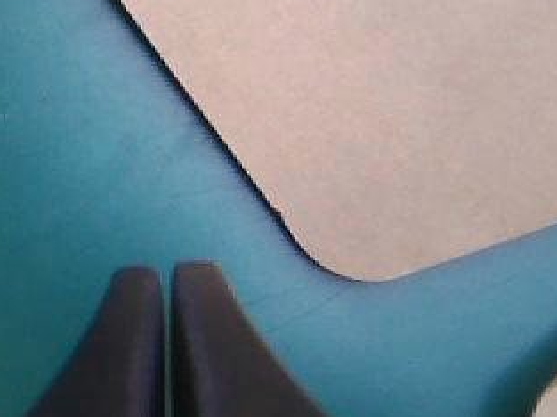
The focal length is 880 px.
What's the camera's distance to pixel (477, 289), in cm? Use a full sentence. Answer: The photo places pixel (477, 289) at a depth of 20.6 centimeters.
which one is more distant pixel (242, 346) or pixel (230, 164)
Use a full sentence. Answer: Between pixel (242, 346) and pixel (230, 164), the more distant from the lens is pixel (230, 164).
What is the distance between the camera and pixel (346, 412), in cm? Use a full sentence. Answer: In camera coordinates, pixel (346, 412) has a depth of 20.0 centimeters.
What's the depth to pixel (324, 100), in cm? Use a full sentence. Answer: Pixel (324, 100) is at a depth of 20.4 centimeters.
Please tell me the depth of pixel (490, 220) as seen from the camera. Measure in cm. Use a full sentence. Answer: Pixel (490, 220) is at a depth of 20.7 centimeters.
